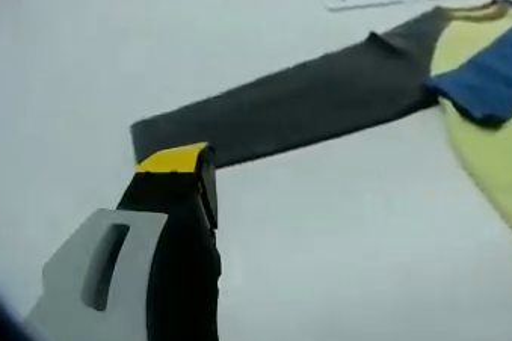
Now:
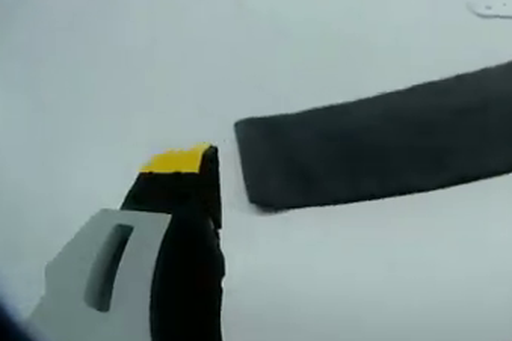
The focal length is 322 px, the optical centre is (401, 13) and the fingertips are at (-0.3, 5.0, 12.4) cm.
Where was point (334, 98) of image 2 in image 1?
[201, 96]
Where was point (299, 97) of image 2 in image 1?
[175, 99]
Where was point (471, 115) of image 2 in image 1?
[307, 95]
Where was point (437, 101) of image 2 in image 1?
[279, 88]
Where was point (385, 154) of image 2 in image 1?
[234, 133]
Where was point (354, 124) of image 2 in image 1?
[212, 114]
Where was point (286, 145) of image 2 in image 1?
[160, 138]
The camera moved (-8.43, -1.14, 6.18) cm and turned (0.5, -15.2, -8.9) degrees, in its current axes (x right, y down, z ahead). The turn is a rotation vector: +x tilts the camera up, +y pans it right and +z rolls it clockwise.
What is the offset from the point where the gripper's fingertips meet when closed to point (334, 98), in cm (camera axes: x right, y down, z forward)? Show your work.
In image 1: (201, 96)
Lens distortion: too large to triangulate
Depth ≈ 26.9 cm
Right of the camera ≈ -5.8 cm
Down from the camera ≈ 7.4 cm
From the fingertips = (right, down, depth) - fingertips = (-5.8, 7.4, 26.9) - (-0.3, 5.0, 12.4) = (-5.5, 2.4, 14.5) cm
Would closing now pinch that exact spot? no
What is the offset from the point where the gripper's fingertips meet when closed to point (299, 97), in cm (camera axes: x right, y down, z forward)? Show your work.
In image 1: (175, 99)
Lens distortion: too large to triangulate
Depth ≈ 26.4 cm
Right of the camera ≈ -8.9 cm
Down from the camera ≈ 7.3 cm
From the fingertips = (right, down, depth) - fingertips = (-8.9, 7.3, 26.4) - (-0.3, 5.0, 12.4) = (-8.6, 2.3, 14.0) cm
Would closing now pinch that exact spot? no
